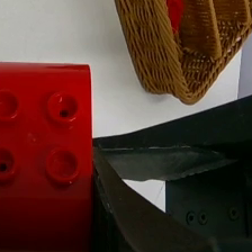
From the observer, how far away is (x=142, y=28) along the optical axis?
480mm

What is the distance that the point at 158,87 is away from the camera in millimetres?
533

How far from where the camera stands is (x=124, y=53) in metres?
0.51

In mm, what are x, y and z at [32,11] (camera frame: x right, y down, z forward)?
(-83, -102, 381)

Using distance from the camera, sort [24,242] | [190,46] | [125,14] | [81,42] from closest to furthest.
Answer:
1. [24,242]
2. [81,42]
3. [125,14]
4. [190,46]

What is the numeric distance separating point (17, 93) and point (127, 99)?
41.4cm

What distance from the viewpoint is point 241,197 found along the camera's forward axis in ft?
0.61

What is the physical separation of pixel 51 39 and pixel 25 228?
32.0 centimetres

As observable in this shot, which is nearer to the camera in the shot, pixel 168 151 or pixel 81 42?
pixel 168 151

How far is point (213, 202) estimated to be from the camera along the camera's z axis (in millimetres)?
196

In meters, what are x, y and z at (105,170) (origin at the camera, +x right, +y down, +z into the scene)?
(-0.006, 0.012, 0.118)

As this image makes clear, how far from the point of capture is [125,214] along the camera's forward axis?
0.296 feet

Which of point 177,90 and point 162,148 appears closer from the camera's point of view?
point 162,148

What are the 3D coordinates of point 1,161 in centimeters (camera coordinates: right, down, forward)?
(-3.2, 0.9, 10.9)

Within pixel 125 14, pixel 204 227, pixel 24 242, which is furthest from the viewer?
pixel 125 14

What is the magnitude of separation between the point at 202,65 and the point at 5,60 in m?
0.29

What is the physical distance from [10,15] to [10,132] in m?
0.28

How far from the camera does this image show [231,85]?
2.538 feet

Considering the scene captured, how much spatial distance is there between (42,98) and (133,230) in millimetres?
51

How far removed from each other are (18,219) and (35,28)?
307 millimetres

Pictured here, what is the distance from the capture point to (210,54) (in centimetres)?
57.4

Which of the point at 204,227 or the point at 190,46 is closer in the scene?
the point at 204,227

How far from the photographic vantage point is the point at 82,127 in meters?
0.12
